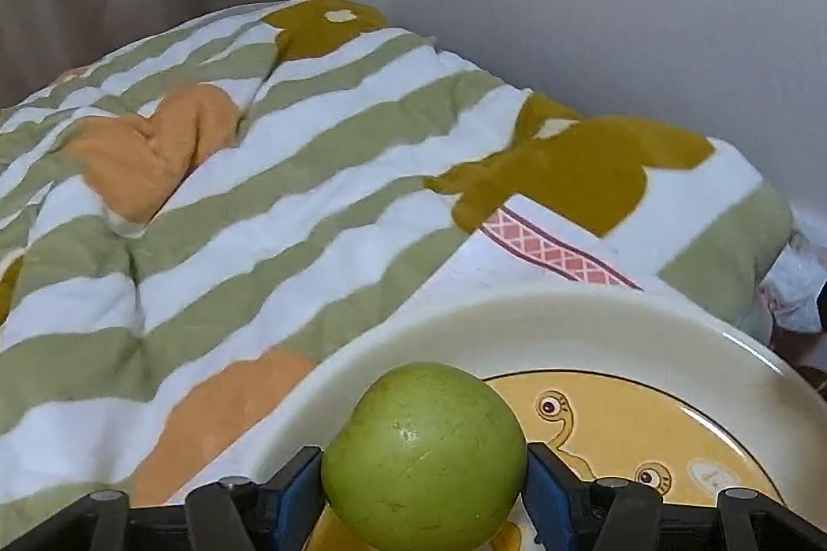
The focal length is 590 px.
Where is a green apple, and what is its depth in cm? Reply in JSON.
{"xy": [422, 470], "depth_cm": 12.6}
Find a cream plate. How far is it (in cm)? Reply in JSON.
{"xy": [637, 385], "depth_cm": 20.0}
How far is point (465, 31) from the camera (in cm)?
89.8
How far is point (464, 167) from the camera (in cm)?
57.6
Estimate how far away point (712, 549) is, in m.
0.09
